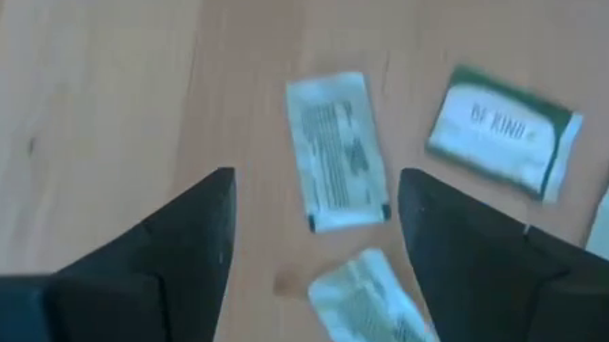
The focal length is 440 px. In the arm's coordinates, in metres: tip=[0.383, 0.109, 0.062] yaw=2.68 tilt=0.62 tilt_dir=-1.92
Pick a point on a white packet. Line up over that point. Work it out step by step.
White packet: pixel (339, 152)
Going straight down, the gripper lands at: (310, 208)
Gap right in the image ≈ 0.012 m
Gap up in the image ≈ 0.023 m
Image right, in the arm's axes = (cos(yaw), sin(yaw)) = (cos(2.68), sin(2.68)) = (-0.895, 0.445)
Image up, in the arm's axes = (-sin(yaw), cos(yaw)) = (-0.445, -0.895)
Move = gap right * image right + gap up * image up = 0.012 * (-0.895, 0.445) + 0.023 * (-0.445, -0.895) = (-0.021, -0.015) m
New position = tip + move = (0.383, 0.109) + (-0.021, -0.015) = (0.362, 0.094) m
Length of the move = sqrt((-0.021)^2 + (-0.015)^2) = 0.026 m
Lined up before the move (within 0.02 m)? 0.026 >= 0.02, so no
